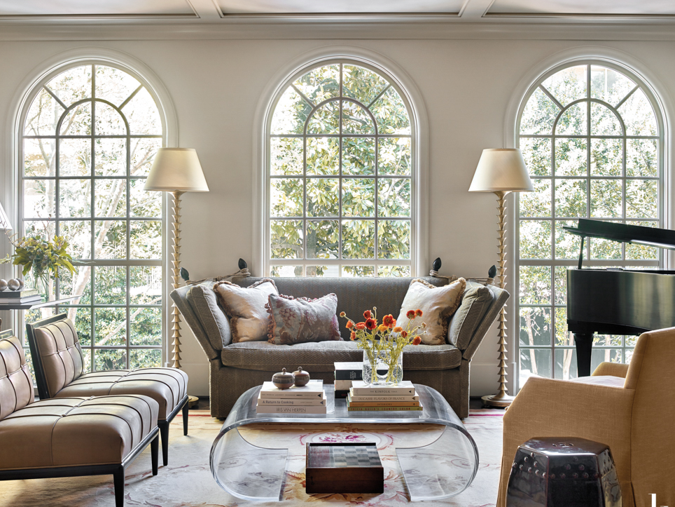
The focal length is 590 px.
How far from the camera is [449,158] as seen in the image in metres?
4.78

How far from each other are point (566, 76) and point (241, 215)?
2941 millimetres

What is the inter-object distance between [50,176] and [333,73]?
2.53m

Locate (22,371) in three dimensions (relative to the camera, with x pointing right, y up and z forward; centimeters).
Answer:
(-150, -56, 279)

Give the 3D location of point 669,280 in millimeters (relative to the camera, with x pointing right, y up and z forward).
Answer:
(1686, -138, 2981)

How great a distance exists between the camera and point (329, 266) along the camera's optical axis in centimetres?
490

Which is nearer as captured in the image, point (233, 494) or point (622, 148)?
point (233, 494)

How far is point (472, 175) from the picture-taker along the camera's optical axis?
479 centimetres

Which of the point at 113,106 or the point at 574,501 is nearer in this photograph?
the point at 574,501

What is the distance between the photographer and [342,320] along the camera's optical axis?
4.42 metres

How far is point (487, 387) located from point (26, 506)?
3345 millimetres

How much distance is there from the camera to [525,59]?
15.7 feet

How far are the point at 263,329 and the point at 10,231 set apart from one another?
7.85ft

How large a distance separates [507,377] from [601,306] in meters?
1.47

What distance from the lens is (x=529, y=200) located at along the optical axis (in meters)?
4.87

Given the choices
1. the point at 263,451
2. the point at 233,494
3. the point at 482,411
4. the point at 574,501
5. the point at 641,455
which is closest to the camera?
the point at 574,501

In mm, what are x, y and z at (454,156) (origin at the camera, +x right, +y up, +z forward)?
(954, 791, 4782)

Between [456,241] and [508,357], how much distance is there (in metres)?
1.04

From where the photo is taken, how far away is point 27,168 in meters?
4.92

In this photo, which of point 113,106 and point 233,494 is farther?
point 113,106

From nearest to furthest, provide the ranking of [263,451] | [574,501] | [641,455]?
1. [574,501]
2. [641,455]
3. [263,451]

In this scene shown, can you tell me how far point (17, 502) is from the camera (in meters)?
2.69

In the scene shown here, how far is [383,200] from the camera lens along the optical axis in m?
4.89
